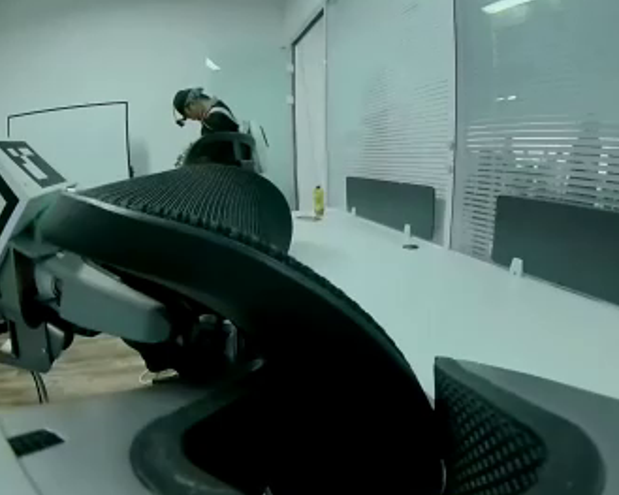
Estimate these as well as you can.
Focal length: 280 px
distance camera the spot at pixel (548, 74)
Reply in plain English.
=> It's 55.8 centimetres away.
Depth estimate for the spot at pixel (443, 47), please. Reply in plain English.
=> Around 90.3 centimetres.
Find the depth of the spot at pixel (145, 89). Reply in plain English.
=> Roughly 250.0 centimetres from the viewpoint.
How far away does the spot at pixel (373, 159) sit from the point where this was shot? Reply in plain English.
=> Roughly 152.7 centimetres from the viewpoint.
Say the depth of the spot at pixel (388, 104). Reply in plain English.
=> Estimated at 131.4 centimetres.
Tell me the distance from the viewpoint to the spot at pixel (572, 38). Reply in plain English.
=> 45.1 centimetres, roughly.
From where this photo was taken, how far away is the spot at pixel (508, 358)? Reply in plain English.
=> 45.1 centimetres from the camera.
